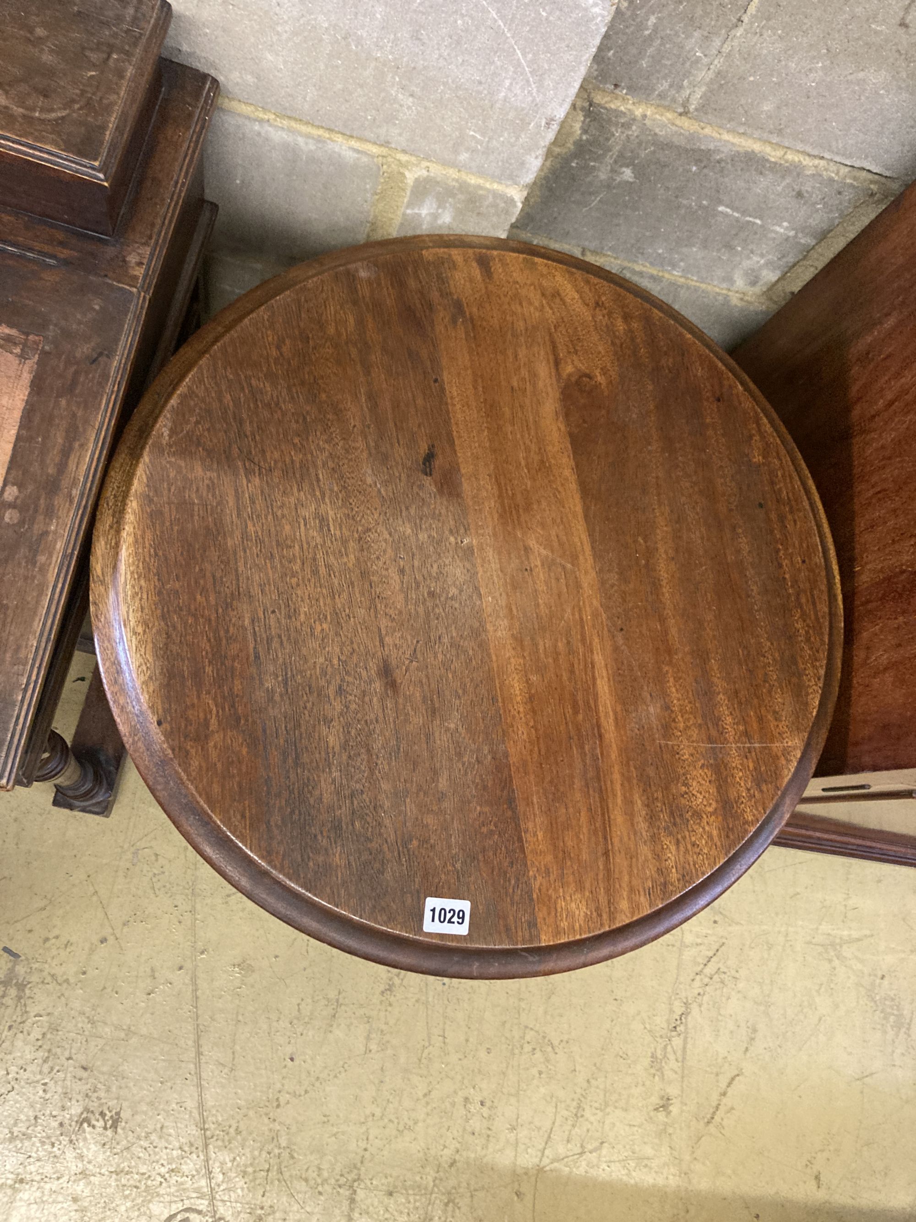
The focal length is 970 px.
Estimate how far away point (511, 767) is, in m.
0.863
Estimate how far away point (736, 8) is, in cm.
101.0
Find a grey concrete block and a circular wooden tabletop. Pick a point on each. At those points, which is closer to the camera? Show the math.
Grey concrete block: at (682, 200), depth ≈ 120.3 cm
Circular wooden tabletop: at (466, 604), depth ≈ 89.2 cm
Compare the depths: 89.2 < 120.3
Answer: circular wooden tabletop
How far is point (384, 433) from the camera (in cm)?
90.2
